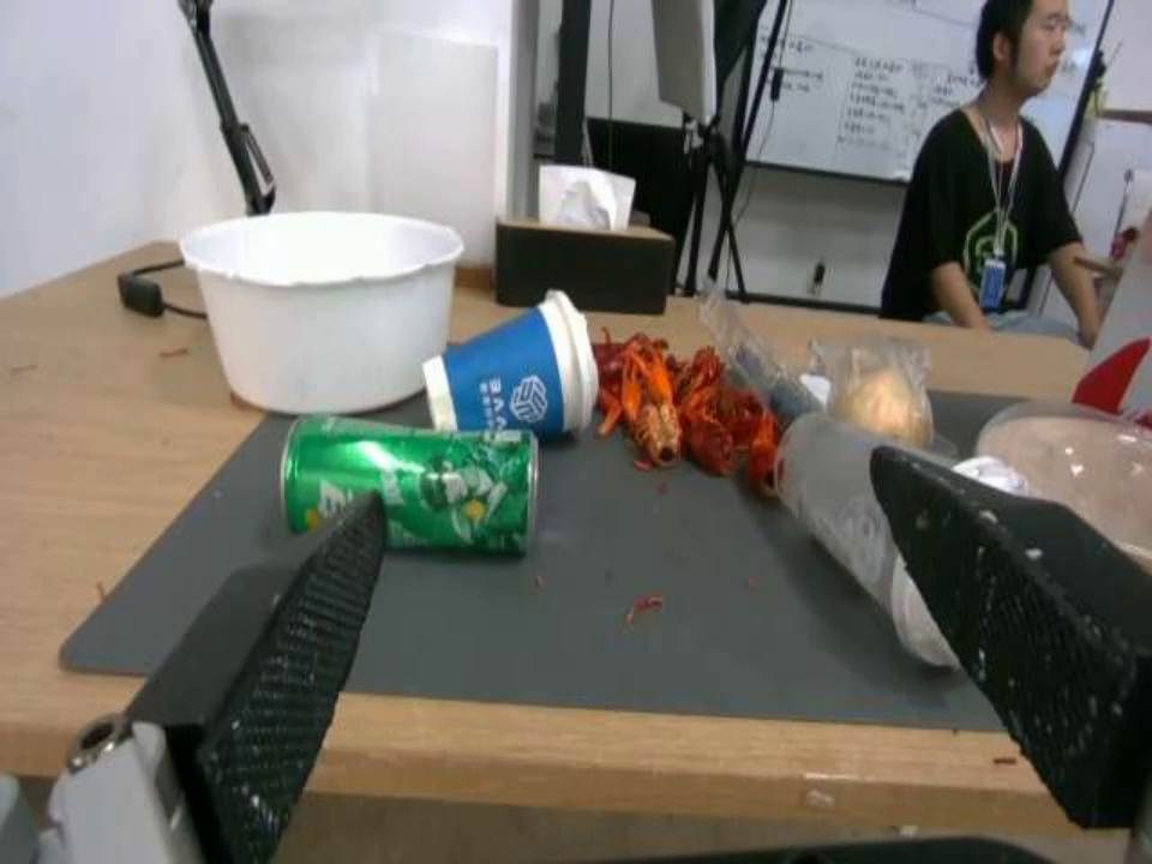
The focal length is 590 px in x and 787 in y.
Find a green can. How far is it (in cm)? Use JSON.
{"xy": [457, 490], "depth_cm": 32.8}
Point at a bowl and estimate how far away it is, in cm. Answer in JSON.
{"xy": [330, 304], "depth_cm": 42.0}
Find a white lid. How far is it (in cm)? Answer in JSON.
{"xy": [442, 409], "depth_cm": 41.9}
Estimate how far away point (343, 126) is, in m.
0.778
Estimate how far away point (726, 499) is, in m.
0.427
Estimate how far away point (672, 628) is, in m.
0.320
